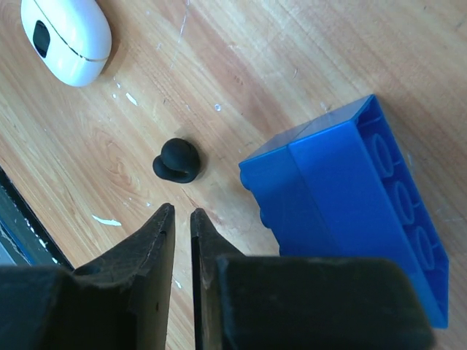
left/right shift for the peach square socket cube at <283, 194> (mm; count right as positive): can't see any peach square socket cube
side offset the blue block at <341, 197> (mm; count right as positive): +47
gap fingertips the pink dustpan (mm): not visible
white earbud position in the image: <66, 40>
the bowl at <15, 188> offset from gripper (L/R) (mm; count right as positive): not in this picture
